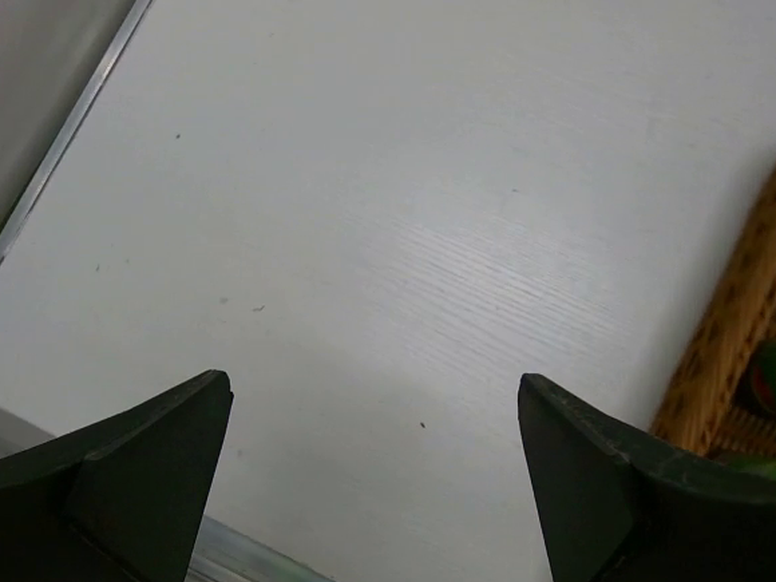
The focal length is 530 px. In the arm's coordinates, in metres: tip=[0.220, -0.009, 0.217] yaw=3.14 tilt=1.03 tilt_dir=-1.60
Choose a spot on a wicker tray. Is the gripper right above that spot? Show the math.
Wicker tray: pixel (769, 295)
Where the gripper would land: (369, 396)
Offset right in the image ~ 0.235 m
Offset up in the image ~ 0.058 m
Image right, in the arm's axes = (cos(yaw), sin(yaw)) = (cos(3.14), sin(3.14)) = (-1.000, 0.002)
Image up, in the arm's axes = (-sin(yaw), cos(yaw)) = (-0.002, -1.000)
Move = offset right * image right + offset up * image up = 0.235 * (-1.000, 0.002) + 0.058 * (-0.002, -1.000) = (-0.235, -0.058) m
Target = tip + move = (0.220, -0.009) + (-0.235, -0.058) = (-0.015, -0.067) m
Length of the move = sqrt((-0.235)**2 + (-0.058)**2) = 0.242 m
Lined up (within 0.02 m)? 0.242 >= 0.02, so no
